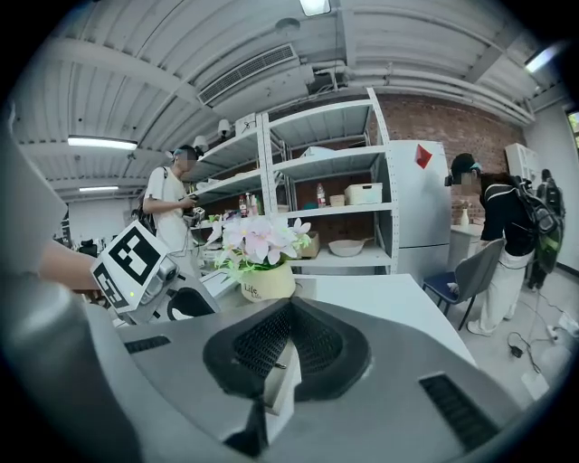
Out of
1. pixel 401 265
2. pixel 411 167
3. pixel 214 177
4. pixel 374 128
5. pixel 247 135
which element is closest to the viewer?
pixel 411 167

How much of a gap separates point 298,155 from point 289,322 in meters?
1.822

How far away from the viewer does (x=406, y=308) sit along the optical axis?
228mm

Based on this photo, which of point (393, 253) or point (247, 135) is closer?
point (393, 253)

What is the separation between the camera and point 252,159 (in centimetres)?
177.3

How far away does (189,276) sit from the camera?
18.9 cm

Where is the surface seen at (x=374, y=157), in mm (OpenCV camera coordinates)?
(700, -615, 963)

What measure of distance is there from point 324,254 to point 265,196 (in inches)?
29.19

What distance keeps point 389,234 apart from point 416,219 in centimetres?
24.6

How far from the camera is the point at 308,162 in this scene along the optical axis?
100.3 centimetres

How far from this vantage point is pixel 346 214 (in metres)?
1.536

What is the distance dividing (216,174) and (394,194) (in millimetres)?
2412

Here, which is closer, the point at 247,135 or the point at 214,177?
the point at 247,135

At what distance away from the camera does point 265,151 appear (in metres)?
1.107

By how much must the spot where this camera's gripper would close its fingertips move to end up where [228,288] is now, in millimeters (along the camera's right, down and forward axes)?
(-164, 107, 236)

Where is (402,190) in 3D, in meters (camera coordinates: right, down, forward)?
(0.835, -0.305, 0.835)

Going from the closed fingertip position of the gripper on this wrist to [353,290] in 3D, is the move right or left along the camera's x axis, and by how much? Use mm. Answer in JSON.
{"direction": "right", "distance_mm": 186}

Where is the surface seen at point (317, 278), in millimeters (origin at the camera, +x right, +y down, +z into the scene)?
(93, 169, 461)

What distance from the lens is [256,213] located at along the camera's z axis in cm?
134.2

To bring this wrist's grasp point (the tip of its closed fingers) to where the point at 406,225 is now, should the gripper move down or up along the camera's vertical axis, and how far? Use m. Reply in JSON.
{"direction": "up", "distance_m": 0.094}

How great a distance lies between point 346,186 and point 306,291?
1482mm

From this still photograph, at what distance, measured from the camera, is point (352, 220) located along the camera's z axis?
1.517 metres

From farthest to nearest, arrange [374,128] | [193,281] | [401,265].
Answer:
[374,128]
[401,265]
[193,281]

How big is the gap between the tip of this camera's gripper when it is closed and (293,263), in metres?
1.094

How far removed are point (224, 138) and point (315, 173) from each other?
1134 mm

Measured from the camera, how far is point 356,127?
1.143m

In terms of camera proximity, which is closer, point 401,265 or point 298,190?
point 401,265
